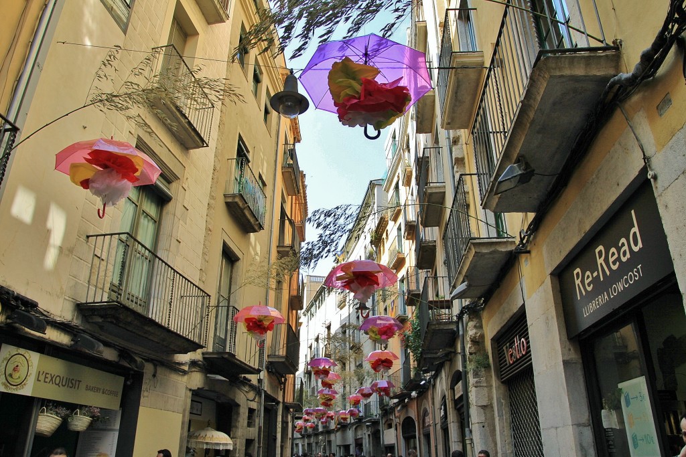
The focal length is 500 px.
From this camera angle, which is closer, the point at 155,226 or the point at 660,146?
the point at 660,146

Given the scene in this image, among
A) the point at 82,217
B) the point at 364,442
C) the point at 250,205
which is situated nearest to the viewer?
the point at 82,217

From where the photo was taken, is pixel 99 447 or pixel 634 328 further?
pixel 99 447

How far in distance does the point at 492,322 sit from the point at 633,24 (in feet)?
18.0

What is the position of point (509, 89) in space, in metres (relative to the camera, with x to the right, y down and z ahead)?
(1.68, -1.40, 5.02)

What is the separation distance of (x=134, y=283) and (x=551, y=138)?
6.15 metres

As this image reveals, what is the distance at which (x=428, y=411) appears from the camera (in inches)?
697

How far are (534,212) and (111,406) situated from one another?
6070mm

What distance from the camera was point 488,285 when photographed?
7.70 metres

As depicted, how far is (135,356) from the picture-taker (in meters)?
7.09

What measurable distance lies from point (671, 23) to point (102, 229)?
656cm

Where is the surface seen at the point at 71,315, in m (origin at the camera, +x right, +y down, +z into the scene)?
(-3.26, 1.05, 5.97)

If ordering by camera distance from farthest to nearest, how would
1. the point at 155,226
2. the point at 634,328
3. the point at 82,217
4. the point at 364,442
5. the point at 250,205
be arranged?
the point at 364,442, the point at 250,205, the point at 155,226, the point at 82,217, the point at 634,328

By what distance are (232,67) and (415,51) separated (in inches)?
329

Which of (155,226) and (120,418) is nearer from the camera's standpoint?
(120,418)

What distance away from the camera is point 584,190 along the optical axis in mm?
4203

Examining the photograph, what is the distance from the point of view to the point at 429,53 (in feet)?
46.0

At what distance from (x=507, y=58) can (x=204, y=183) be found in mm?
6904

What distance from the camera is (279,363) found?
15422 millimetres

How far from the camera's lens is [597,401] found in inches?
183

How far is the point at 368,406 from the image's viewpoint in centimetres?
3291

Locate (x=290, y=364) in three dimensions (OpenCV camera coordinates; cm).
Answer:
(-174, 453, 1647)

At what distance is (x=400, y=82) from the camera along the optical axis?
4.69m
